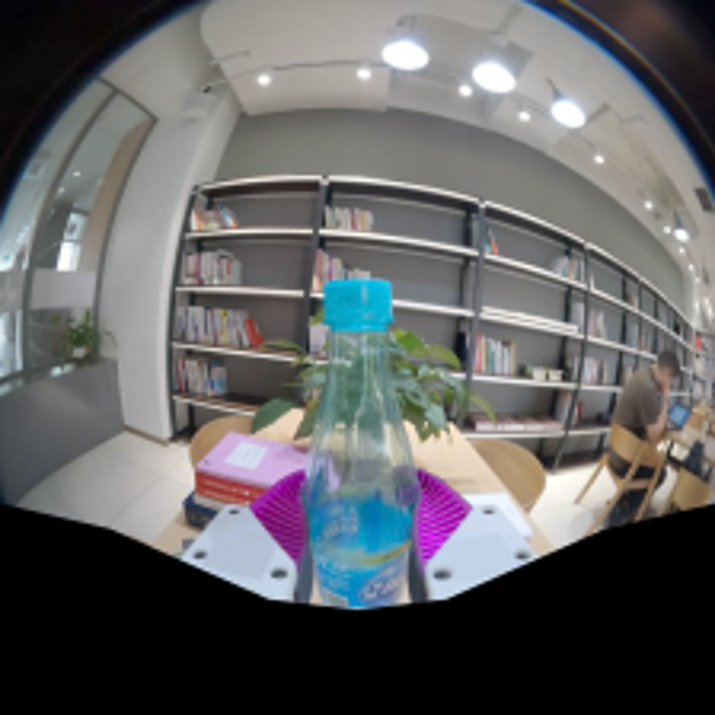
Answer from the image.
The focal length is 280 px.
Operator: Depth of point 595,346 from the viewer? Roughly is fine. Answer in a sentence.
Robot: Looking through the camera, point 595,346 is about 2.0 m away.
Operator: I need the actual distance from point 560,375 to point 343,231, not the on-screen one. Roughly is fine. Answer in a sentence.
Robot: The vector from point 560,375 to point 343,231 has a length of 2.0 m.
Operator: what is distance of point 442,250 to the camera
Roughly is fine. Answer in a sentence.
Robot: Seen from the camera, point 442,250 lies at a depth of 1.7 m.
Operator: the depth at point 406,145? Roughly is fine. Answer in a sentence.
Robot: Point 406,145 has a depth from the camera of 1.8 m.
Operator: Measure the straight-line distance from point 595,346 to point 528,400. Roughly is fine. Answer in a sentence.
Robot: distance from point 595,346 to point 528,400 is roughly 1.0 m
